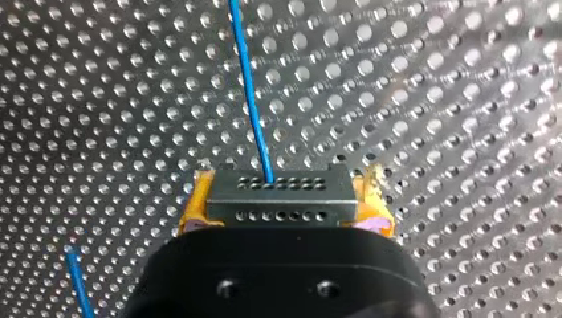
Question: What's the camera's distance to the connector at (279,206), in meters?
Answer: ~0.116 meters

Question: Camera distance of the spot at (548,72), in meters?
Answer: ~0.220 meters

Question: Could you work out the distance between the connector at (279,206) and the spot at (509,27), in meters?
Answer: ~0.184 meters

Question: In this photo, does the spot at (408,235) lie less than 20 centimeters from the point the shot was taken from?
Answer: No

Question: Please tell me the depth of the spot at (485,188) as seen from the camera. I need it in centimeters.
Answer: ~25.1 centimeters

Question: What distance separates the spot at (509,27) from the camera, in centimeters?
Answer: ~21.8 centimeters

